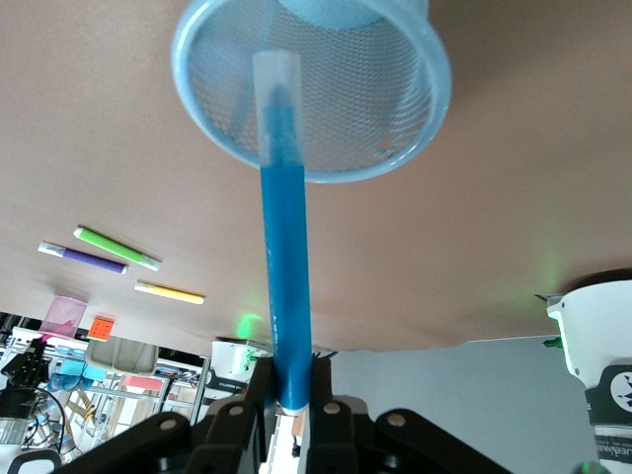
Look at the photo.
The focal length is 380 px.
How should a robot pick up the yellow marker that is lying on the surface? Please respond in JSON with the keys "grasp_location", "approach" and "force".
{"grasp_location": "middle of the barrel", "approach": "from above, with the fingers closing across the marker's narrow width", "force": "gentle but firm"}
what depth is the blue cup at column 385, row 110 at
About 15.9 centimeters.
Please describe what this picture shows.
A black robotic gripper holds a blue marker beside a light blue mesh container on a brownish surface, with several other coloured markers lying nearby and a cluttered workspace in the background.
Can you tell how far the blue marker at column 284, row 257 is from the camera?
About 13.4 centimeters.
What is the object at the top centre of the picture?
A blue mesh cup.
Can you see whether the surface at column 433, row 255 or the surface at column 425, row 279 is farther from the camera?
The surface at column 425, row 279.
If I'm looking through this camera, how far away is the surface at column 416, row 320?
About 69.2 centimeters.
